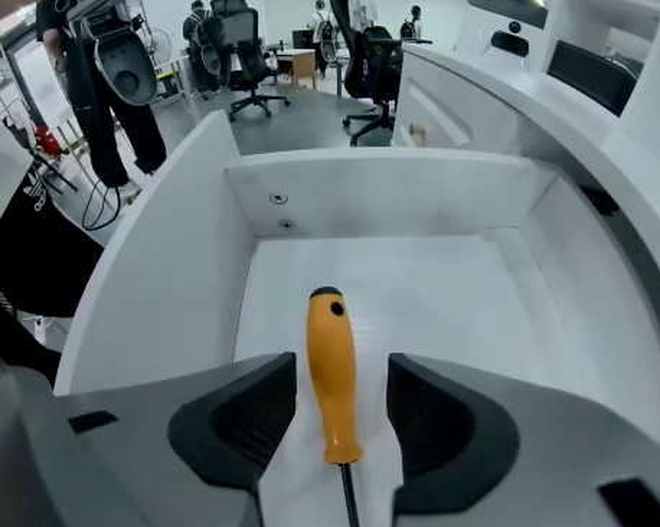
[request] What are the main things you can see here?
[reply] A screwdriver, gripper jaws, a white drawer, office chairs and people
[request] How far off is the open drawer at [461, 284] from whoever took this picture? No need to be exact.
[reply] roughly 6 inches
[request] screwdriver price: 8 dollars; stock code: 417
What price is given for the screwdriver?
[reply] 8 dollars
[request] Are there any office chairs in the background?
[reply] Yes, black ones.
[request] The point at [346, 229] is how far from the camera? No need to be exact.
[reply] roughly 7 inches
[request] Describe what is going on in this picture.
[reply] A gripper with dark pads is positioned over an open white drawer, with a yellow-orange screwdriver between its two jaws. Behind the drawer is a bright room with black office chairs, and a few people are partly visible in the background.
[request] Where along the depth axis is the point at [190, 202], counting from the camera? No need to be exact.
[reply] roughly 4 inches
